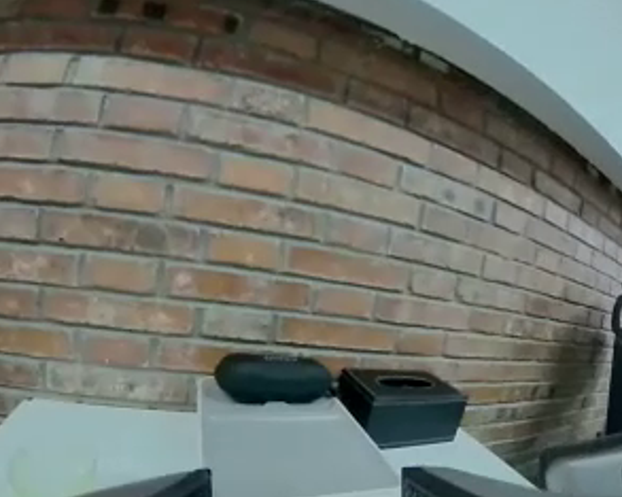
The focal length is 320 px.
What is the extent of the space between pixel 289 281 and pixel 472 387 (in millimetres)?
506

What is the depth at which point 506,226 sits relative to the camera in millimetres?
646

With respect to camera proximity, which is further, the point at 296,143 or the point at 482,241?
the point at 482,241

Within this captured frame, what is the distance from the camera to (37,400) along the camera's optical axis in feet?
1.216

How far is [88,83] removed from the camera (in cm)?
40.1

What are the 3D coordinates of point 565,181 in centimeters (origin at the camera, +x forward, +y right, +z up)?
(71.3, 65.2, 20.0)

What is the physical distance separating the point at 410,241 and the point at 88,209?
1.722 ft

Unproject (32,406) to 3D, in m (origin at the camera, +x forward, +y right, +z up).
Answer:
(0.354, -0.431, -0.221)

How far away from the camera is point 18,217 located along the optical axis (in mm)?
375

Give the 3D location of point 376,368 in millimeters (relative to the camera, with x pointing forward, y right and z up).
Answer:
(562, 126, -223)

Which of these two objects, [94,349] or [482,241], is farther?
[482,241]

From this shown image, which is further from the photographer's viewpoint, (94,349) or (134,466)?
(94,349)

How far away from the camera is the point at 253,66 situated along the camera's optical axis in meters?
0.474

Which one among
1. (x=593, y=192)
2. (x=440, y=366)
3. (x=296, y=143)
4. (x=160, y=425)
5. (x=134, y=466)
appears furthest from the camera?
(x=593, y=192)

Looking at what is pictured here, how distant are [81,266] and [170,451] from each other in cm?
29.3

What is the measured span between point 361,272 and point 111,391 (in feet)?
1.501

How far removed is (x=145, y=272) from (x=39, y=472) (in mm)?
299

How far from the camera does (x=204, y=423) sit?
30.6 cm

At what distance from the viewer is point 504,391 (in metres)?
0.682

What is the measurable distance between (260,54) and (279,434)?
1.765ft

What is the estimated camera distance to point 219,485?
0.714ft

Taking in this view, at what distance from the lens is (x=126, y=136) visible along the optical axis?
423 millimetres

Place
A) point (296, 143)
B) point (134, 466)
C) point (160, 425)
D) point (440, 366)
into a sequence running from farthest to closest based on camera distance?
point (440, 366) → point (296, 143) → point (160, 425) → point (134, 466)
